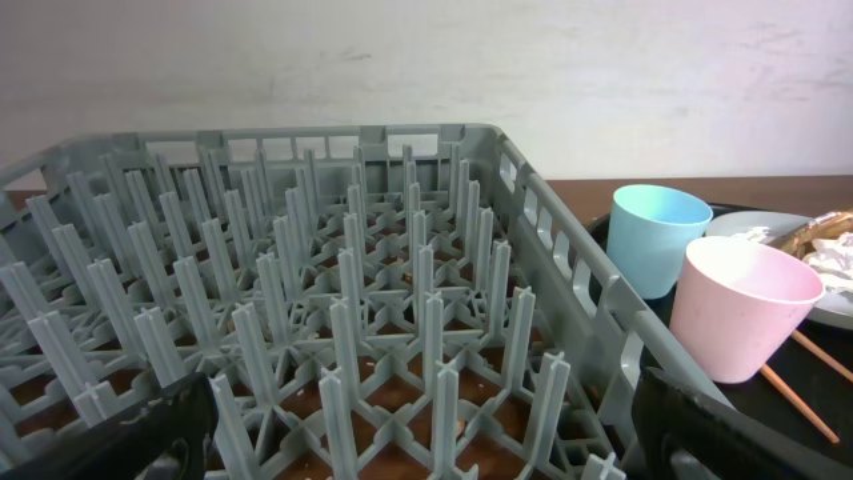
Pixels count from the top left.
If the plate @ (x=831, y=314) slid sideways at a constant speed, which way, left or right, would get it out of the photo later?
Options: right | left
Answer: left
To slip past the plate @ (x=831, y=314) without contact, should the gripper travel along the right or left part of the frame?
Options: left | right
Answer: left
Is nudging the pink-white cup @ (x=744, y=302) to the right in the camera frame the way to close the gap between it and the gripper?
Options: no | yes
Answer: no
